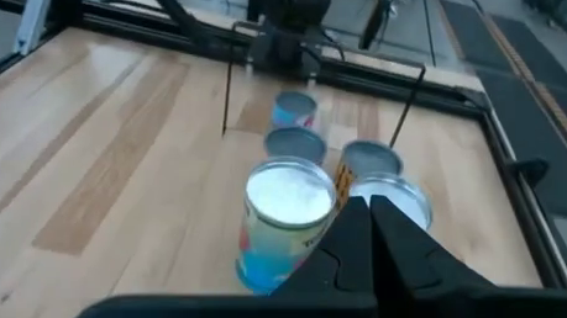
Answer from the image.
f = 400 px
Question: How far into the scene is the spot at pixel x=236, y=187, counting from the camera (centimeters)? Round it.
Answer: The depth is 49 cm.

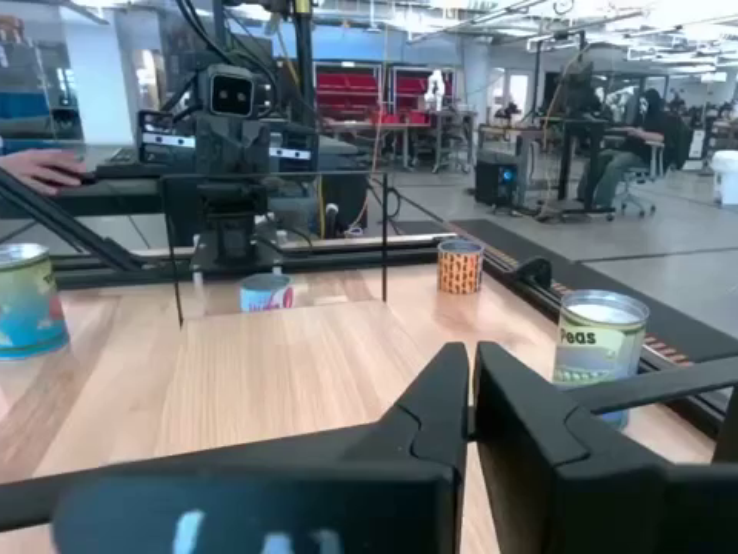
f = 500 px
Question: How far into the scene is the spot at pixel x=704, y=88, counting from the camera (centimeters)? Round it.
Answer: The depth is 463 cm.

